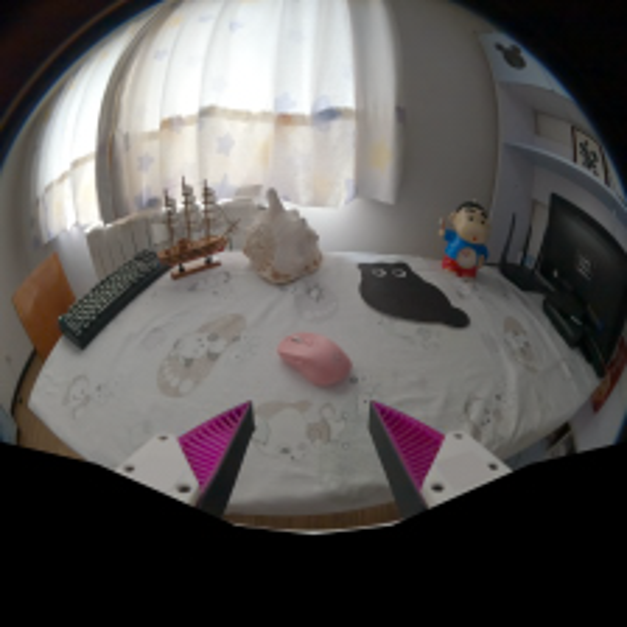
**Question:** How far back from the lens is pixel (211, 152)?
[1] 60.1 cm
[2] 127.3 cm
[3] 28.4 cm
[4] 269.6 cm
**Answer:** 1

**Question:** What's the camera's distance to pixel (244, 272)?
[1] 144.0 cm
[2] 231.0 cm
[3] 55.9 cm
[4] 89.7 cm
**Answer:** 3

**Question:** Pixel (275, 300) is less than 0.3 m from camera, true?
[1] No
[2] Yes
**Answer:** 1

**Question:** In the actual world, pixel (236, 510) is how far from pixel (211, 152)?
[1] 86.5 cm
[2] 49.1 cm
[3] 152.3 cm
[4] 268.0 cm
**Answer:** 1

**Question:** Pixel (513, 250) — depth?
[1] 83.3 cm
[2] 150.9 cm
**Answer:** 1

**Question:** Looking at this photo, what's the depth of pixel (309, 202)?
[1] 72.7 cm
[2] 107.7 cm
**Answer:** 1

